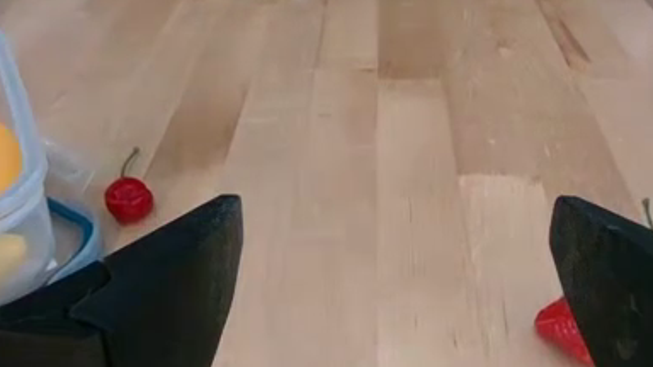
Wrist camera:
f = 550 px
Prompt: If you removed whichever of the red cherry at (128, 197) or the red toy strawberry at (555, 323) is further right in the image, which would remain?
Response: The red cherry.

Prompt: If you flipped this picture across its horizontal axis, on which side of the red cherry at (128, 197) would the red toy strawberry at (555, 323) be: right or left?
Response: Right.

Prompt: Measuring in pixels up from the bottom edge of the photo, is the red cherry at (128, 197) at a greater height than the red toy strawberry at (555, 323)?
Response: Yes.

